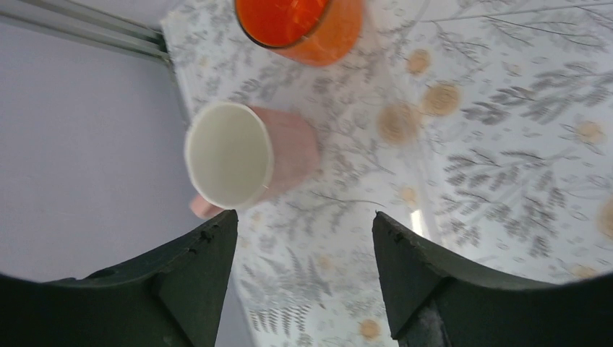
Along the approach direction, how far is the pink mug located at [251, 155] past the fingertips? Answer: 8.6 centimeters
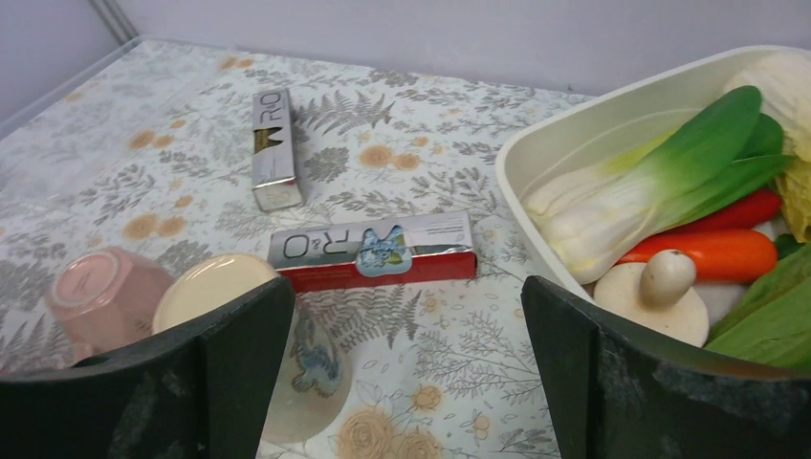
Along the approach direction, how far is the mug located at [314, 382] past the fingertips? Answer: 2.1 centimeters
